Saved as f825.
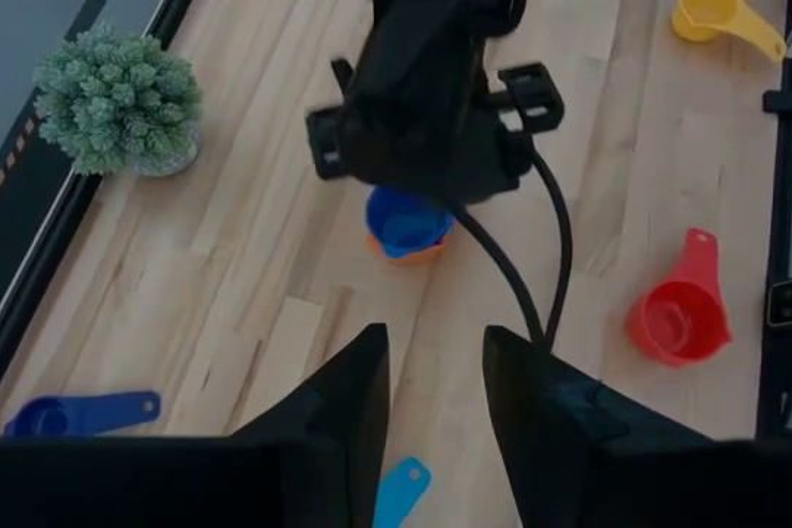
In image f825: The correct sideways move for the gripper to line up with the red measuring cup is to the right.
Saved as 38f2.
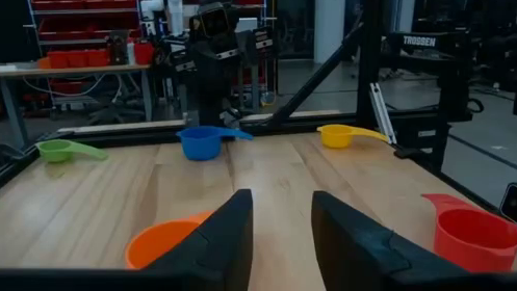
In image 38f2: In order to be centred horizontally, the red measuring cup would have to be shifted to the left.
